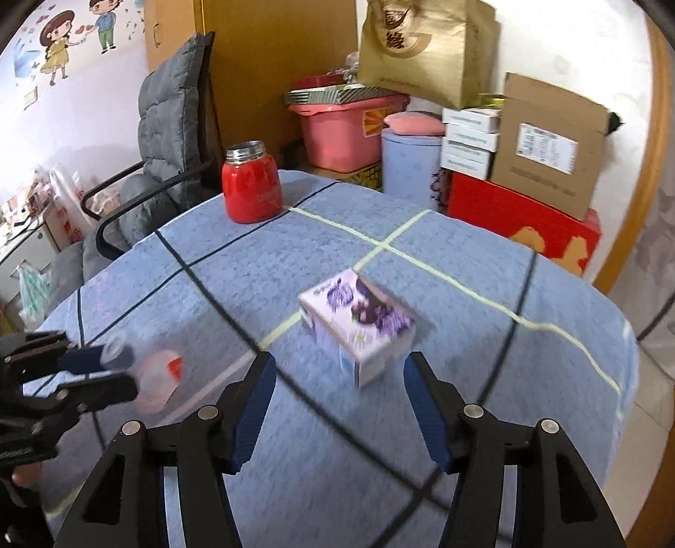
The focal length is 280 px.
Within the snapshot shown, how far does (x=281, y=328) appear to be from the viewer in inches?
8.53

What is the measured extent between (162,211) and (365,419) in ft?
1.653

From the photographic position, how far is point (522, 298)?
0.721 feet

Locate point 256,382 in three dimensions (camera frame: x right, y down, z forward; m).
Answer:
(-0.029, 0.038, 0.090)

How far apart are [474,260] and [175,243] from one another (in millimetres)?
375

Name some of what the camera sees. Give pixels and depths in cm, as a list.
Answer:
- grey padded chair (160, 159): 52.1 cm
- carton (360, 324): 17.2 cm

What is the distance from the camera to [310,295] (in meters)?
0.194

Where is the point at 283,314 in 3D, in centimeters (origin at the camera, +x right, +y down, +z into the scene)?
(-4.6, 3.4, 22.8)

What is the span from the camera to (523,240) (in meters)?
0.539

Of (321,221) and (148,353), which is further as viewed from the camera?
(321,221)

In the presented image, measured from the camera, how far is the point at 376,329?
16.8 cm

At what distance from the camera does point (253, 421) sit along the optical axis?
0.077m

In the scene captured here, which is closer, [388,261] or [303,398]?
[303,398]

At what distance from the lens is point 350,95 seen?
22.57 inches

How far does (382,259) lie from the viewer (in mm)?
275

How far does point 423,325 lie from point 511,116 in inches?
20.11

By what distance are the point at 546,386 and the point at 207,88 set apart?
678 millimetres

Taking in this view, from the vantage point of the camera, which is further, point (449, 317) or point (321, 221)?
point (321, 221)
